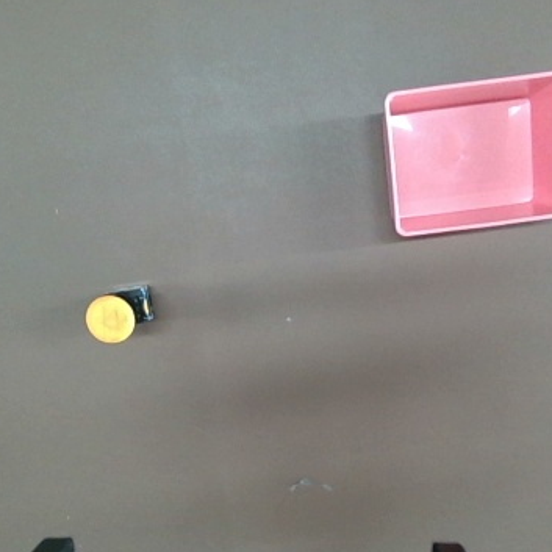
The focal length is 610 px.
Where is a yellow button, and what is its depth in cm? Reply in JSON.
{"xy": [110, 315], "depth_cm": 48.5}
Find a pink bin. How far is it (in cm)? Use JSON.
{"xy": [480, 154], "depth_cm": 53.2}
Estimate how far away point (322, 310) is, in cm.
56.5
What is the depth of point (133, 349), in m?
0.573
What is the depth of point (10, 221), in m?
0.543
